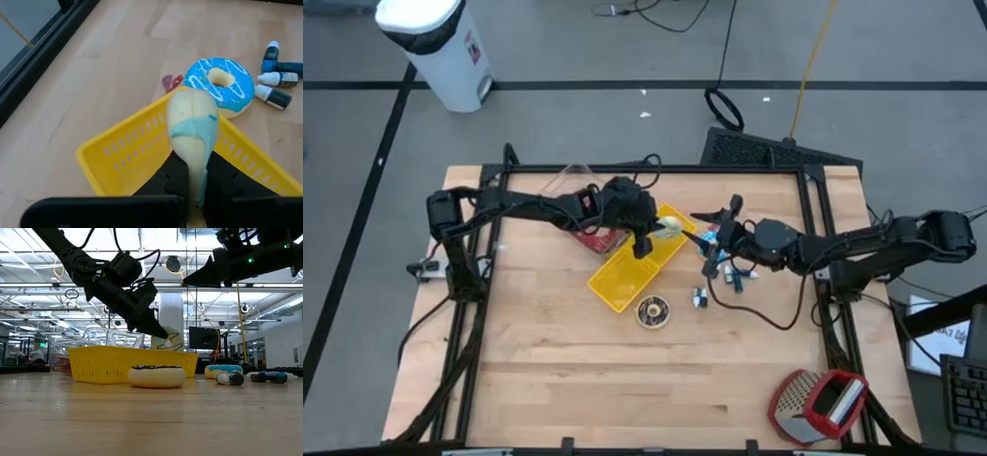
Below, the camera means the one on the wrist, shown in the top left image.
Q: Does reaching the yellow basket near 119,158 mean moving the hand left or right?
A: Going by the photo, left.
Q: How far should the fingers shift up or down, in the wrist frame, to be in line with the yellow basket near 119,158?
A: Target offset 4.1 centimeters down.
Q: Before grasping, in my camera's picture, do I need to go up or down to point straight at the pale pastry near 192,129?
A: Direction: up.
